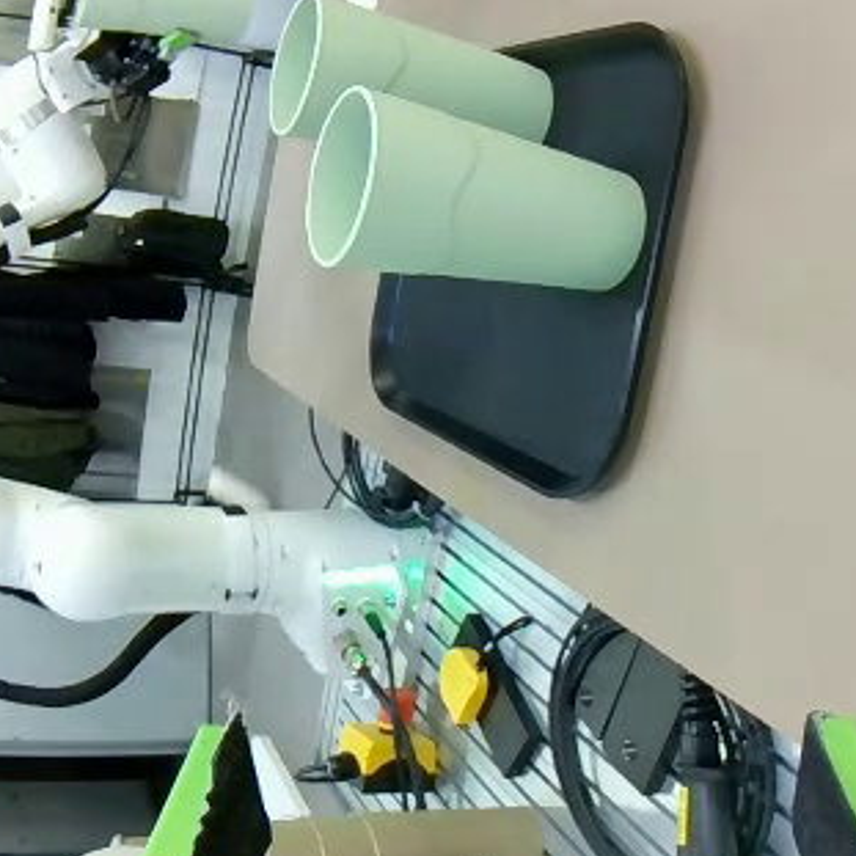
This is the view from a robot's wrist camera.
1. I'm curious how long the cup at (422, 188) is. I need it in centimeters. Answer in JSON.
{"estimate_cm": 17.2}
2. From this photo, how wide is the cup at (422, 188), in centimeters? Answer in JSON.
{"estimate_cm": 7.2}
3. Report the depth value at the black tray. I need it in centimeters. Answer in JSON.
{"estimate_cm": 61.2}
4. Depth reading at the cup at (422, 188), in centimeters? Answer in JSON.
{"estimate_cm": 43.2}
